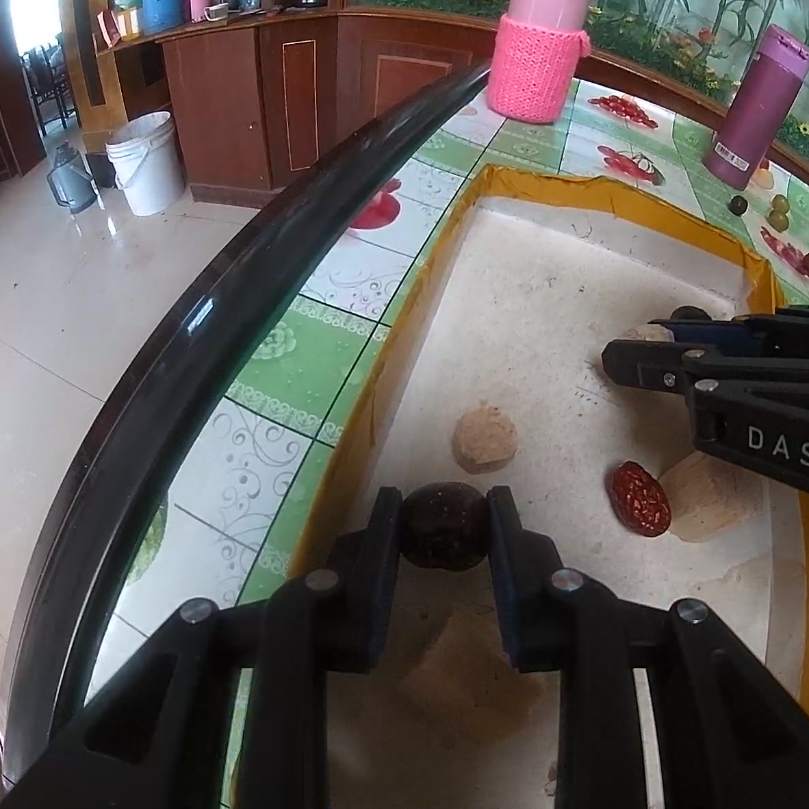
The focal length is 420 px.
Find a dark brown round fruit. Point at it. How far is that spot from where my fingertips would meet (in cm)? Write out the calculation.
Where the fingertips would meet: pixel (440, 500), depth ≈ 13.1 cm
Dark brown round fruit: pixel (445, 529), depth ≈ 10.6 cm
Forward = object depth - fingertip depth = 10.6 - 13.1 = -2.5 cm
Right of the fingertips ≈ 0.1 cm
Down from the fingertips ≈ 0.2 cm
Distance = sqrt(forward^2 + right^2 + down^2) = sqrt((-2.5)^2 + 0.1^2 + 0.2^2) = 2.5 cm
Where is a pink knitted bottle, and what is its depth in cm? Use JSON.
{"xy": [537, 57], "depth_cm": 26.7}
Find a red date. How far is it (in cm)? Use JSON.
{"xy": [640, 499], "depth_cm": 13.4}
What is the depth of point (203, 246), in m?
1.231
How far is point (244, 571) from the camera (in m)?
0.117
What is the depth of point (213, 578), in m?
0.114
